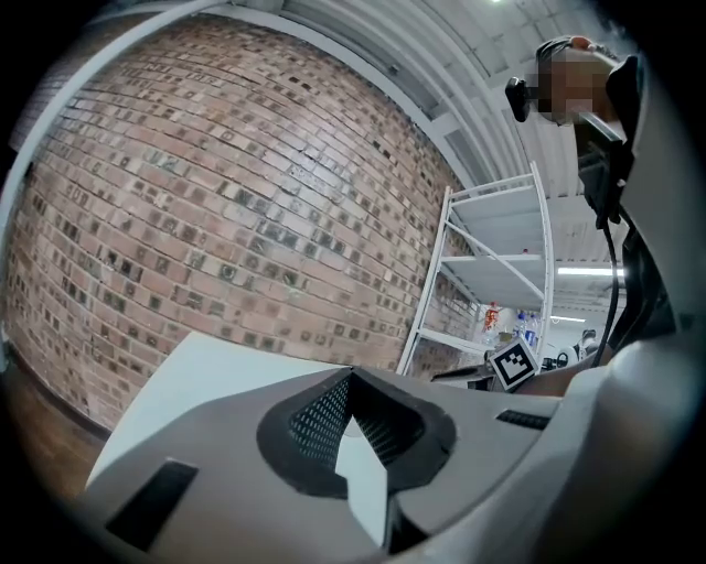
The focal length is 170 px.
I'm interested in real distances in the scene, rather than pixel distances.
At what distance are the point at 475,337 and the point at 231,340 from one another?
1.92 meters

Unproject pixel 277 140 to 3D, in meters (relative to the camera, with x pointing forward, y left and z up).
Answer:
(0.502, 0.294, 0.544)

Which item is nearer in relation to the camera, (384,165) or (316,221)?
(316,221)

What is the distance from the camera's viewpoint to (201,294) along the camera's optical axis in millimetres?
419

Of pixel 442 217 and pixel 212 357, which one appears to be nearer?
pixel 212 357

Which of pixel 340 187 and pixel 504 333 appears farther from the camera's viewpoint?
pixel 504 333

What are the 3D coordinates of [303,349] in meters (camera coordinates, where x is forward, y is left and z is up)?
(0.602, 0.190, -0.272)

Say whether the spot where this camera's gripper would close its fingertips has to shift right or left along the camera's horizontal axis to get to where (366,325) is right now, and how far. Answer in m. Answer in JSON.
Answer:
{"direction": "right", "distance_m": 0.055}

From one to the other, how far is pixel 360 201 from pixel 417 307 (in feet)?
2.19

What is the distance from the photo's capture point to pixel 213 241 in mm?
432

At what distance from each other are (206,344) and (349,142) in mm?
990

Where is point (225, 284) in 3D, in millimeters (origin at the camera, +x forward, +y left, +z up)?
(460, 410, -17)

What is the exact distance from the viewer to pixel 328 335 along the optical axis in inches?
25.73

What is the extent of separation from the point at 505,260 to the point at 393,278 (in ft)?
1.83

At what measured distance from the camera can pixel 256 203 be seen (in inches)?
19.44

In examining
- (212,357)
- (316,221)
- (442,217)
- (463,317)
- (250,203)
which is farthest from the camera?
(463,317)

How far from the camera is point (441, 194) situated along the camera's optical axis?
3.451ft

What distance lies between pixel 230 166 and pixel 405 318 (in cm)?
104.4

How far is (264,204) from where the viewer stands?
1.665 feet

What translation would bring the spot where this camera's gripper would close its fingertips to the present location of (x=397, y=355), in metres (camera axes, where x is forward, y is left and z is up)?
(0.767, -0.244, -0.376)

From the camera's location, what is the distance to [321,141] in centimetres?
59.2

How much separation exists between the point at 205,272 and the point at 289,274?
0.916ft

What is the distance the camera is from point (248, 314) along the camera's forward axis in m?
0.50

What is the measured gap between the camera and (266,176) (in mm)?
501

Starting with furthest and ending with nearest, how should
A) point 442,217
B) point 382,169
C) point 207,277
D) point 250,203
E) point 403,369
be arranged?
point 442,217 → point 403,369 → point 382,169 → point 250,203 → point 207,277

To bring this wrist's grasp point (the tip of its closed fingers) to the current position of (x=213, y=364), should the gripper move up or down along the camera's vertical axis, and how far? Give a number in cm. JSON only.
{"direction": "down", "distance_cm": 19.2}

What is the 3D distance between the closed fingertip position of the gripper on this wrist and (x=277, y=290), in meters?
0.52
